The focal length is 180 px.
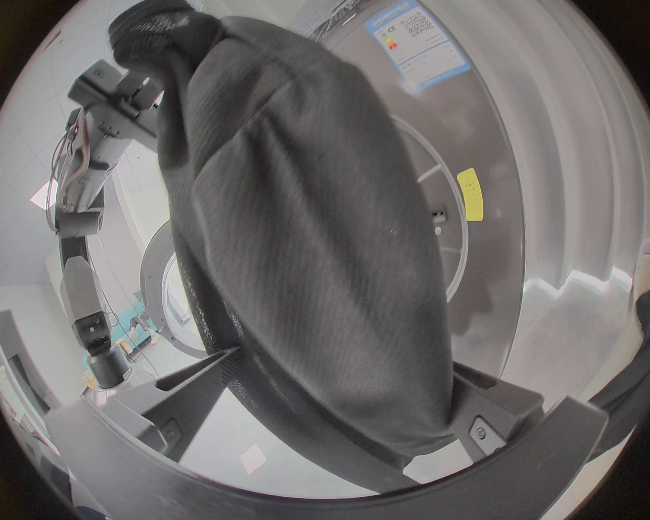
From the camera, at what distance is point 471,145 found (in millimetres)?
120

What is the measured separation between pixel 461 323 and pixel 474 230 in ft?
0.518

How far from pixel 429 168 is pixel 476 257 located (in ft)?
0.392

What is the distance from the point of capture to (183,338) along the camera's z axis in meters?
0.381

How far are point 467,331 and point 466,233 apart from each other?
6.78 inches

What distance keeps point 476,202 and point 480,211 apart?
1.0 cm

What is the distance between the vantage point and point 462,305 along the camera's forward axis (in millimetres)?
215

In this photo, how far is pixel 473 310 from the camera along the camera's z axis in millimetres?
204

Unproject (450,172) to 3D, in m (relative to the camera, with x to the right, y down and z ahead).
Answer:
(0.132, -0.093, 0.150)

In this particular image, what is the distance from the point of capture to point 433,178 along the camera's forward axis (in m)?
0.170

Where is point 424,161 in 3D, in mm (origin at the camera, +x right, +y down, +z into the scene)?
(111, -110, 165)

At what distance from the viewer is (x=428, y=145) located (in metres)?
0.150

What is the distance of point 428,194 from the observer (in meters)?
0.186

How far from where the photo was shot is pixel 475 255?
172mm

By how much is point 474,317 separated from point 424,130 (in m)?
0.260

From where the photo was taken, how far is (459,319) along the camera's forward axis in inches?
9.00

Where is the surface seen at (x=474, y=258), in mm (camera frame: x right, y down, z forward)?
(182, -1, 174)
